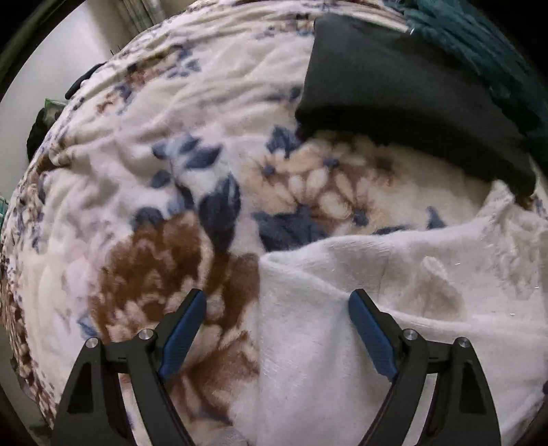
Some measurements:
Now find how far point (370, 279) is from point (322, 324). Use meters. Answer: That's roughly 0.036 m.
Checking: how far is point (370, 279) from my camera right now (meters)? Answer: Roughly 0.105 m.
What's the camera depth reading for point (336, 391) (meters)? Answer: I'd say 0.085 m.
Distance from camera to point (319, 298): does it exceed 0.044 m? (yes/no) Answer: Yes.
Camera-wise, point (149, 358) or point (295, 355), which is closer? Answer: Looks like point (149, 358).
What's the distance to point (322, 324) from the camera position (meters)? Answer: Roughly 0.098 m from the viewpoint.
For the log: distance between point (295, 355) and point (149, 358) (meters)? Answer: It comes to 0.068 m.
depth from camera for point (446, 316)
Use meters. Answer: That's 0.088 m.
